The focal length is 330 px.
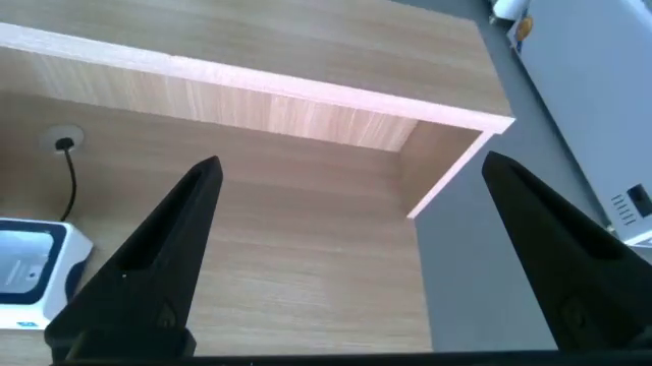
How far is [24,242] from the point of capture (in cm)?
38.3

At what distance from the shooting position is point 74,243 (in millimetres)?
404

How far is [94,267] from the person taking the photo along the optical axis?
0.430m

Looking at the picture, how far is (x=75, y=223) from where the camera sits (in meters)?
0.457

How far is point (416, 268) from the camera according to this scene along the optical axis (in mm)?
553

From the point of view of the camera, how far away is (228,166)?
0.564 meters
